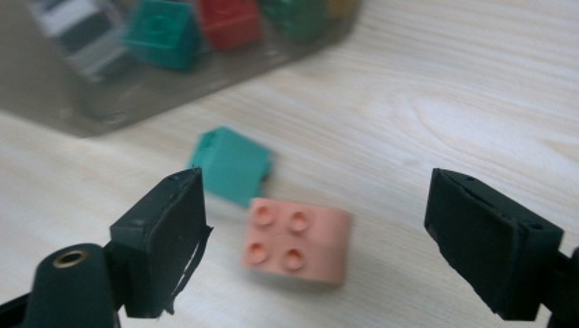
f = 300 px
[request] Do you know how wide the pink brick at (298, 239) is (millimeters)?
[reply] 31 mm
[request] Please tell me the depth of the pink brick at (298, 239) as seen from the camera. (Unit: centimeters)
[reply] 13.0 cm
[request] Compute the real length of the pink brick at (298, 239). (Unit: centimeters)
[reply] 4.9 cm
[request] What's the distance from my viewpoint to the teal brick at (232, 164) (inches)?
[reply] 5.5 in
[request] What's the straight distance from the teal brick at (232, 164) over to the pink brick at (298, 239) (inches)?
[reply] 1.8 in
